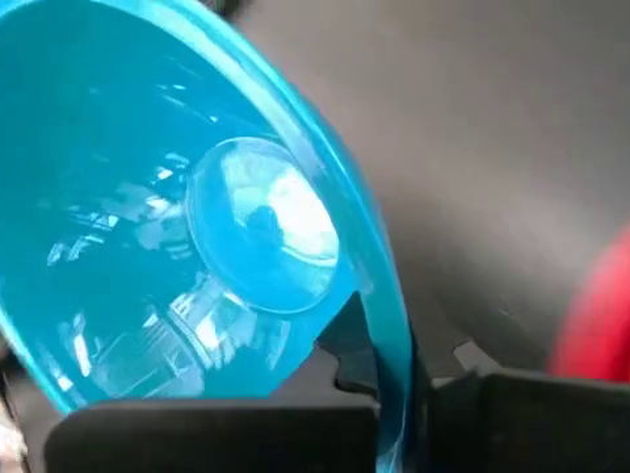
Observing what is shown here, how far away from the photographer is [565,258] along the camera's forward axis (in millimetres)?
257

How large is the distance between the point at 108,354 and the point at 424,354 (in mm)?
146

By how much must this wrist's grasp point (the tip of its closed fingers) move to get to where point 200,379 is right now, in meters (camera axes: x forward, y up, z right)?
(0.059, -0.037, -0.057)

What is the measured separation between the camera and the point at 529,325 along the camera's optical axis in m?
0.259

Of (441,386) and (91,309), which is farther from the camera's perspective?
(91,309)

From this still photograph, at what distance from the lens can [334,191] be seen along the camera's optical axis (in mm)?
79

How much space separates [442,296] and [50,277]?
0.768 feet

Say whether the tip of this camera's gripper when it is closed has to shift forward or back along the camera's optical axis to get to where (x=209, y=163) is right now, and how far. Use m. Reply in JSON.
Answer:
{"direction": "forward", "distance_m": 0.057}

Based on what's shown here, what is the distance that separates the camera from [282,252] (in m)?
0.164

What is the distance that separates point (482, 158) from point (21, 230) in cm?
28.1

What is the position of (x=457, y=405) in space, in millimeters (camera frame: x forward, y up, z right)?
(56, -22, 19)

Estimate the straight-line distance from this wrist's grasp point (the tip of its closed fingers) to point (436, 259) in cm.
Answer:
21.3

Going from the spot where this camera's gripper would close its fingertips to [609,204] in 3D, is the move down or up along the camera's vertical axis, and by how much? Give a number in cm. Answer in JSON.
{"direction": "up", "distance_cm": 3.8}

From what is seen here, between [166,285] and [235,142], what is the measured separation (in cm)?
6.8

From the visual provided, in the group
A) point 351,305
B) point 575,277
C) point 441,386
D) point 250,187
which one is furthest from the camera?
point 575,277

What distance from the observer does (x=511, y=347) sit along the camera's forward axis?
261mm

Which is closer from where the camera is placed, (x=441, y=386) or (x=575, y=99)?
(x=441, y=386)

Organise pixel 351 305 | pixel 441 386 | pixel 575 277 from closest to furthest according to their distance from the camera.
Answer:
pixel 441 386 → pixel 351 305 → pixel 575 277

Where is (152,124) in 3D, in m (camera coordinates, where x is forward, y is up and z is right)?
(0.155, 0.041, -0.059)

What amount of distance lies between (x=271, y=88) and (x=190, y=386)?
0.130 metres

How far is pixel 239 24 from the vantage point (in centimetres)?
53.5

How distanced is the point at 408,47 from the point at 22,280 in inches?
13.36

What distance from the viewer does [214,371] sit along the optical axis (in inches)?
6.63

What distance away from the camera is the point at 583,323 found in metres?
0.242

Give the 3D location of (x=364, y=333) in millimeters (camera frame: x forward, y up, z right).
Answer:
(80, -18, 9)

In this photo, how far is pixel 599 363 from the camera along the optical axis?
231 mm
